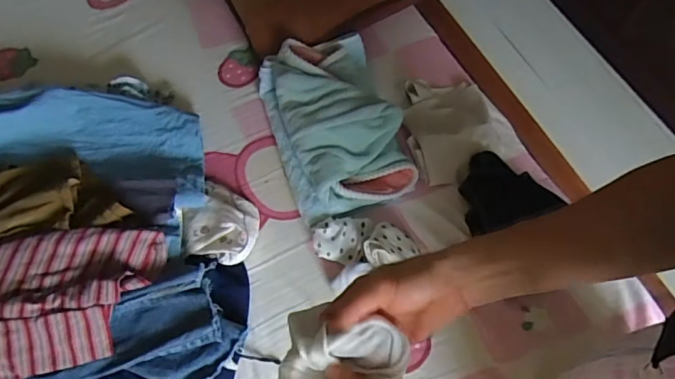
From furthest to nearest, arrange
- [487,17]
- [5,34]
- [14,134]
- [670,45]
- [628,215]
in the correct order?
1. [487,17]
2. [670,45]
3. [5,34]
4. [14,134]
5. [628,215]

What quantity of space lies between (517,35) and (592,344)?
1.089 meters

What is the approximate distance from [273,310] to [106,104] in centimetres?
44.6

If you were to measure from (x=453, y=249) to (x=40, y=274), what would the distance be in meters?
0.589

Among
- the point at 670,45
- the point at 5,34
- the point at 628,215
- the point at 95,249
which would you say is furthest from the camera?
the point at 670,45

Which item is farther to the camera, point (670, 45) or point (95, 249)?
point (670, 45)

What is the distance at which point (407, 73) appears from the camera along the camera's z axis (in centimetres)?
94.8

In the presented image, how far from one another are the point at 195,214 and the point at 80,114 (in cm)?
26.0

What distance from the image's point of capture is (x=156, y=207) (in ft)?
2.527

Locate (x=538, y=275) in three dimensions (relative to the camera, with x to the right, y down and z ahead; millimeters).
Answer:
(146, 62, 355)

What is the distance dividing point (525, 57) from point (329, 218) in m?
1.034

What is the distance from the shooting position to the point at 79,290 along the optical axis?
2.173 feet

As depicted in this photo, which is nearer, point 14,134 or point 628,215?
point 628,215

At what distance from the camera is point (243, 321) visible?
0.746 meters

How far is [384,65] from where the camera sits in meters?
0.947

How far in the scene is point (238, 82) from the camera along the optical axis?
0.923m

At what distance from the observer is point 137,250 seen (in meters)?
0.720

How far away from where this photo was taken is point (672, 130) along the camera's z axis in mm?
1351

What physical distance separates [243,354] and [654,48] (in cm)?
129.4

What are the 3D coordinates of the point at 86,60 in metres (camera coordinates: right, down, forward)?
(-0.485, -0.249, 0.947)

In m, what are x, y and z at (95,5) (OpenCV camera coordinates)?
(-0.491, -0.374, 0.993)

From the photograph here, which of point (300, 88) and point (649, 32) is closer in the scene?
point (300, 88)

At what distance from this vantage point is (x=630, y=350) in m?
0.532
